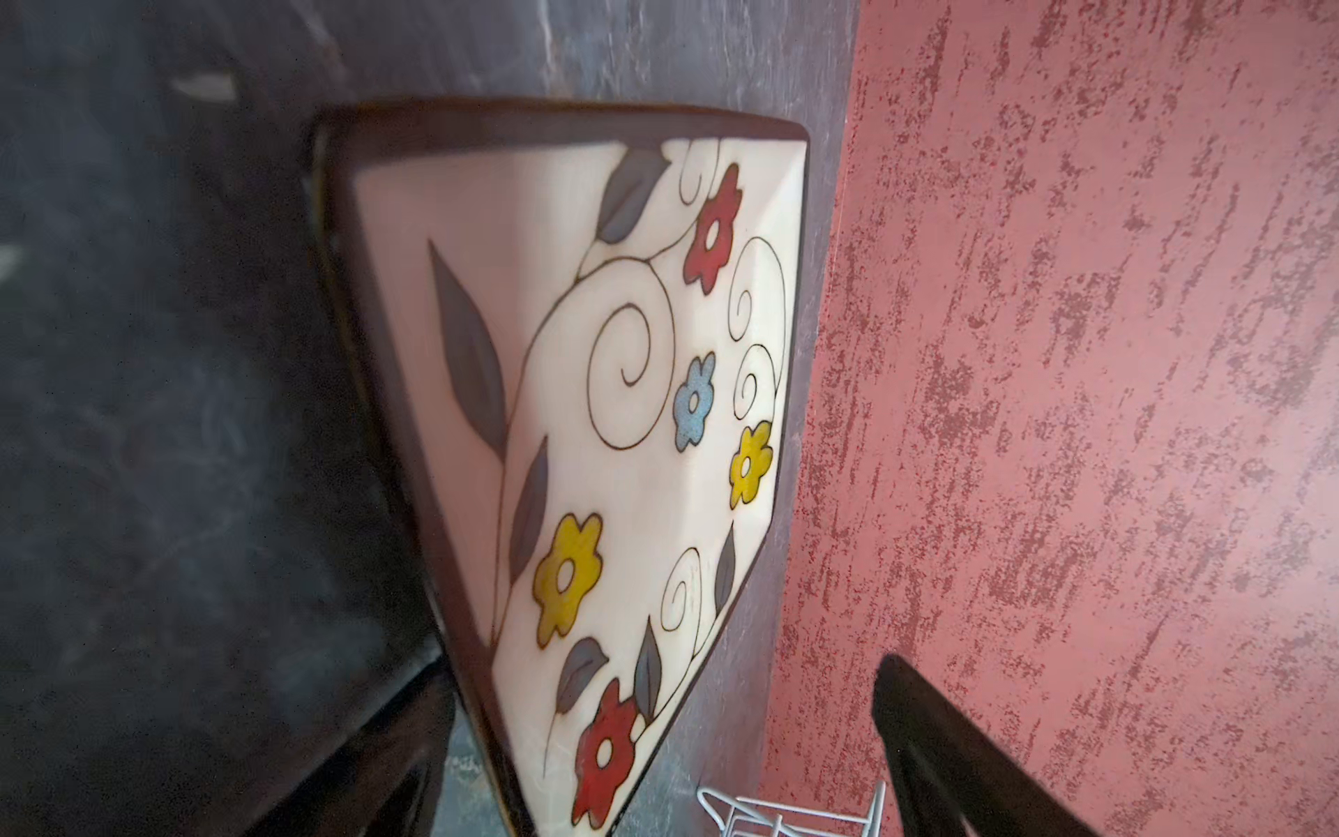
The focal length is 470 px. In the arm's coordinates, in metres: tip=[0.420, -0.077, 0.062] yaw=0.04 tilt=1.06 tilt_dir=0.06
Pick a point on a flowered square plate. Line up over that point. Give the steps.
Flowered square plate: pixel (560, 254)
Where the gripper would land: (525, 615)
Gap right in the picture ≈ 0.025 m
Gap up in the picture ≈ 0.072 m
Picture right, in the arm's axes = (cos(yaw), sin(yaw)) = (cos(0.04), sin(0.04)) = (0.999, 0.040)
Picture up, in the arm's axes = (-sin(yaw), cos(yaw)) = (-0.040, 0.999)
Move = gap right × picture right + gap up × picture up = 0.025 × (0.999, 0.040) + 0.072 × (-0.040, 0.999) = (0.022, 0.073) m
Goal = tip + move = (0.420, -0.077) + (0.022, 0.073) = (0.442, -0.004) m
Distance to move = √(0.022² + 0.073²) = 0.076 m
Already lined up (within 0.02 m)? 0.076 ≥ 0.02, so no
